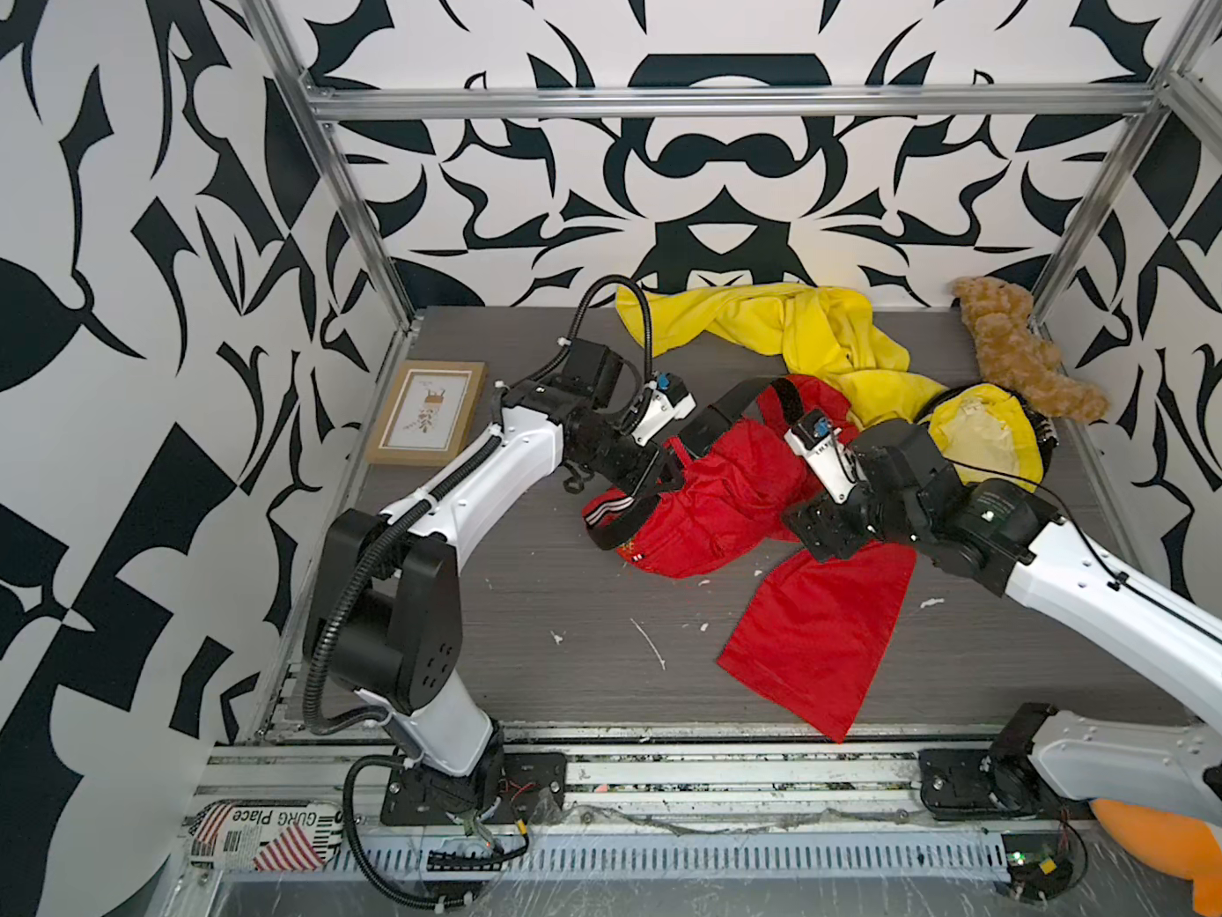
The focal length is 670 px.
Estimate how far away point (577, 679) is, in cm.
84.8
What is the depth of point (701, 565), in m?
0.874
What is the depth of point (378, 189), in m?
1.047
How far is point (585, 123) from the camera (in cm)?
99.0
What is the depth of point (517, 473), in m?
0.568
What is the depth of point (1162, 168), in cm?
99.4
